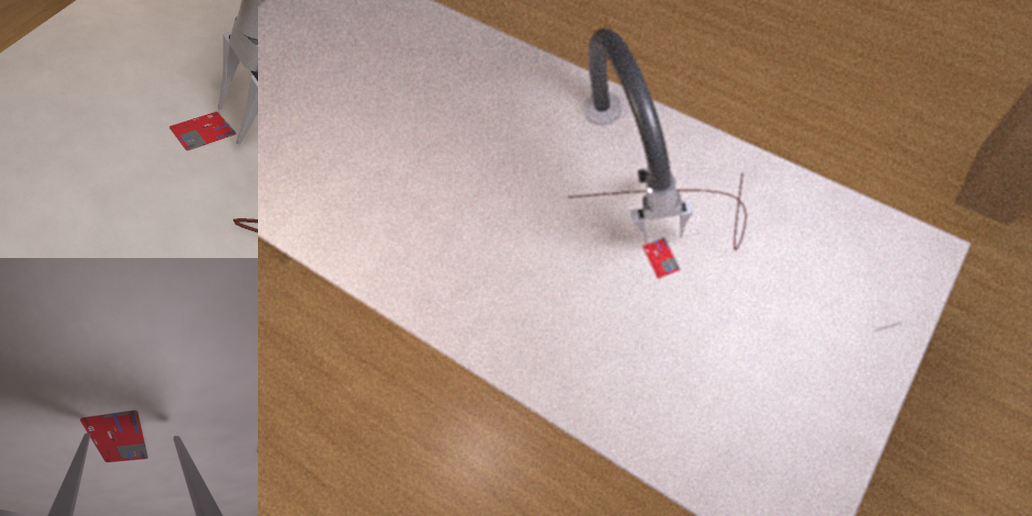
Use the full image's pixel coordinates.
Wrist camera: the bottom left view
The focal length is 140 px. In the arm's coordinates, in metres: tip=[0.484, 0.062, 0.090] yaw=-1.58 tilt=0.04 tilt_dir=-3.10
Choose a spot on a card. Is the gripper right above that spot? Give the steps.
Card: at (117, 436)
Spot straight below the gripper: (131, 421)
Error right in the image ≈ -0.013 m
Error up in the image ≈ -0.024 m
Image right, in the arm's axes = (cos(yaw), sin(yaw)) = (cos(-1.58), sin(-1.58)) = (-0.009, -1.000)
Image up, in the arm's axes = (-sin(yaw), cos(yaw)) = (1.000, -0.009)
Move = error right * image right + error up * image up = -0.013 * (-0.009, -1.000) + (-0.024) * (1.000, -0.009) = (-0.024, 0.013) m
Goal = tip + move = (0.484, 0.062) + (-0.024, 0.013) = (0.460, 0.075) m
Distance to move = sqrt((-0.024)^2 + 0.013^2) = 0.027 m
Lined up (within 0.02 m)? 0.027 >= 0.02, so no
